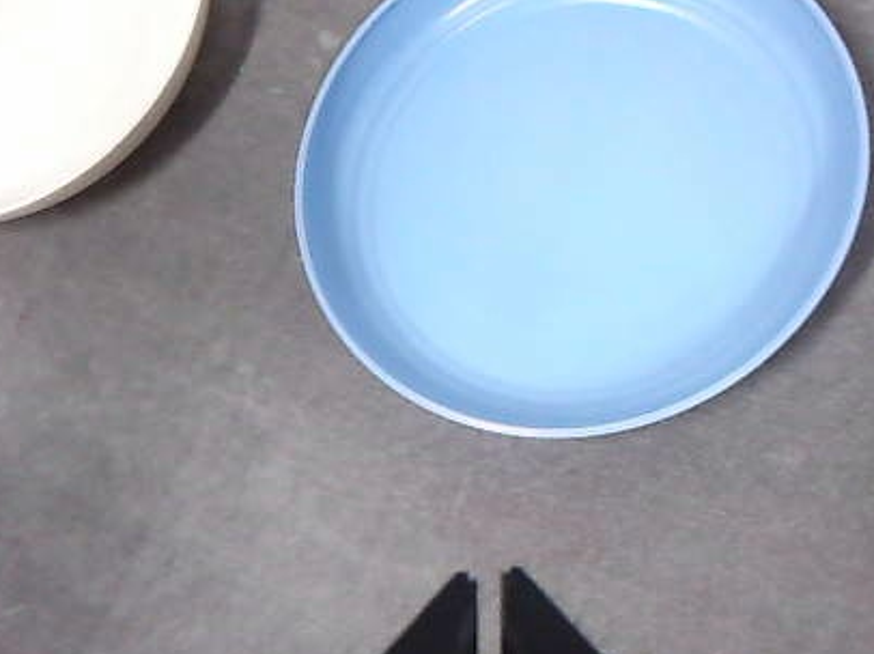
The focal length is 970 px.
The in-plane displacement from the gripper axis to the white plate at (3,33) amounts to 22.0cm to the left and 5.5cm up.
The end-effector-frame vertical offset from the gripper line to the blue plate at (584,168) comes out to 1.2cm up.
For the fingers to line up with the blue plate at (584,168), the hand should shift 3.7cm to the right.
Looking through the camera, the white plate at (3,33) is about 44.6cm away.
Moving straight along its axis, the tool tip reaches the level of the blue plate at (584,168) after 25.9cm.
